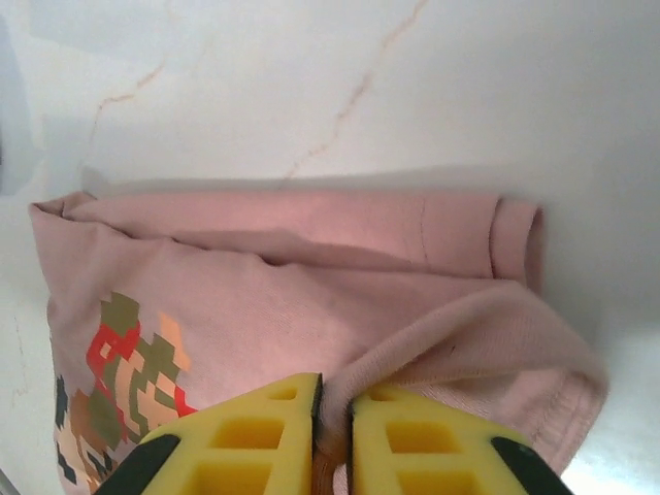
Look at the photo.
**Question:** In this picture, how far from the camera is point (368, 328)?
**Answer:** About 0.123 meters from the camera.

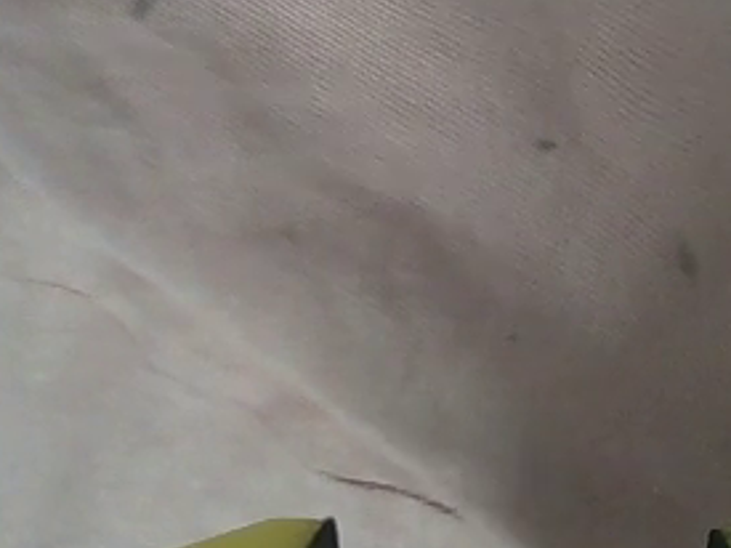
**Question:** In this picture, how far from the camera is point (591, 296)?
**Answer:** About 0.111 meters from the camera.

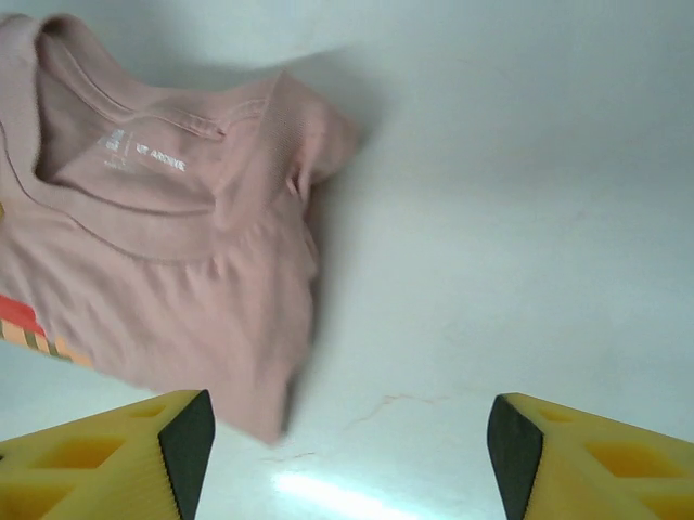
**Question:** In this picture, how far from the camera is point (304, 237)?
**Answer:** About 0.203 meters from the camera.

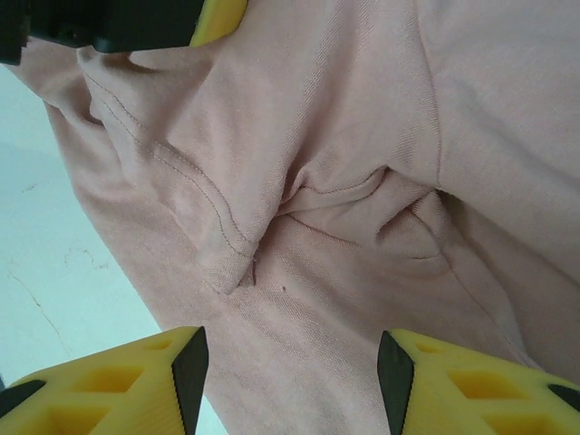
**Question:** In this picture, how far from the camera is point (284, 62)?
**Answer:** About 0.145 meters from the camera.

